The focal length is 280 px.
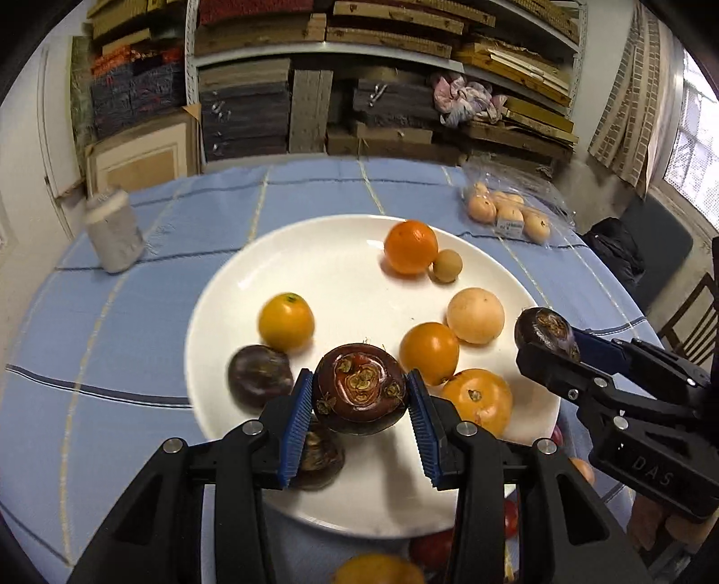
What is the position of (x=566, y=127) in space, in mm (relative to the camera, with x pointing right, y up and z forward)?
(1128, 977, 954)

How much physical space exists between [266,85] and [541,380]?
1258 mm

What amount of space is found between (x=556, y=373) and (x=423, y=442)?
7.5 centimetres

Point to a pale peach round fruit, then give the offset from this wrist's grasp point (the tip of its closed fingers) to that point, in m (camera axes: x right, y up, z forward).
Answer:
(475,316), offset (0.082, 0.028, 0.055)

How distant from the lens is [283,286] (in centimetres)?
21.9

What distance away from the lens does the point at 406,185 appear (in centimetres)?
40.8

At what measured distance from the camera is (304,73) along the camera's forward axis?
816 millimetres

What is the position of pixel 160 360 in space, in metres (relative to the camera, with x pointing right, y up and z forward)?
(-0.155, -0.043, 0.169)

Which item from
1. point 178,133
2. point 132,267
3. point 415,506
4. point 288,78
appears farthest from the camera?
point 288,78

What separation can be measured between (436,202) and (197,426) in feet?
1.29

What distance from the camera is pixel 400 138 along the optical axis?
1063 mm

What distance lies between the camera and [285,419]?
8.4 cm

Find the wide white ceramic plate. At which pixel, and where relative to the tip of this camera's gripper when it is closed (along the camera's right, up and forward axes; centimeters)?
(342, 252), offset (-1.7, 8.4, 12.1)

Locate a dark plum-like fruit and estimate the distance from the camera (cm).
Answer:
[259, 375], 14.1 cm

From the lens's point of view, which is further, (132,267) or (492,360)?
(132,267)

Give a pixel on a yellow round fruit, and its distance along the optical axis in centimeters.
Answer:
(286, 321), 15.8 centimeters

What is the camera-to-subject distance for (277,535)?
4.23 inches

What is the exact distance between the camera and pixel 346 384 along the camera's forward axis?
0.11 meters

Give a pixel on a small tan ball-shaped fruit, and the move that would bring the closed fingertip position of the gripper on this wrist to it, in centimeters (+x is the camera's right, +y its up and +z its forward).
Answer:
(447, 266), offset (7.6, 6.9, 10.1)

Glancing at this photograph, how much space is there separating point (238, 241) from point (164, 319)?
119mm

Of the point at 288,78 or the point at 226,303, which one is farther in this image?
the point at 288,78

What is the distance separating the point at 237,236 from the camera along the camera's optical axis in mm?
280

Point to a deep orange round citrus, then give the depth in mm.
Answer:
(410, 246), 221 mm
